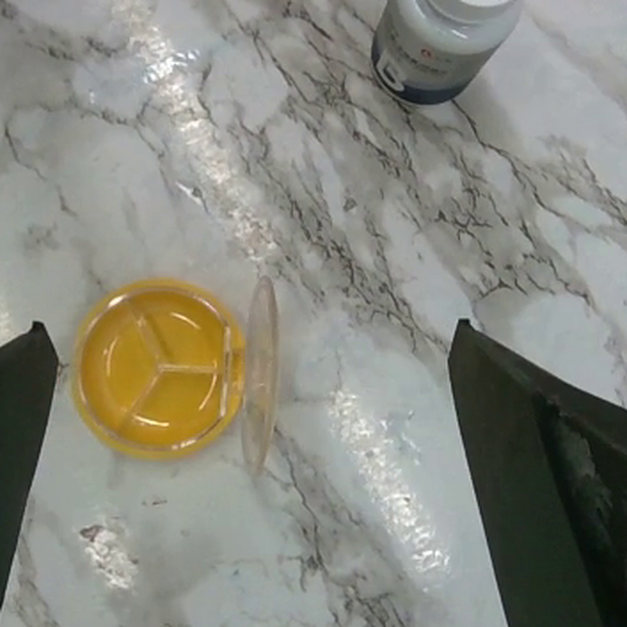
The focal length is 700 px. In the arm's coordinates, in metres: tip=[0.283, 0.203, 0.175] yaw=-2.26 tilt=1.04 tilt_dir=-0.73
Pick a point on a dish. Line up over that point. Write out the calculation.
Dish: pixel (158, 368)
Going straight down, the gripper lands at: (239, 366)
Error right in the image ~ -0.036 m
Error up in the image ~ -0.001 m
Image right, in the arm's axes = (cos(yaw), sin(yaw)) = (cos(-2.26), sin(-2.26)) = (-0.636, -0.772)
Image up, in the arm's axes = (-sin(yaw), cos(yaw)) = (0.772, -0.636)
Move = error right * image right + error up * image up = -0.036 * (-0.636, -0.772) + (-0.001) * (0.772, -0.636) = (0.022, 0.028) m
New position = tip + move = (0.283, 0.203) + (0.022, 0.028) = (0.305, 0.231) m
Distance to move = sqrt(0.022**2 + 0.028**2) = 0.036 m
Lined up before moving (within 0.02 m)? 0.036 >= 0.02, so no
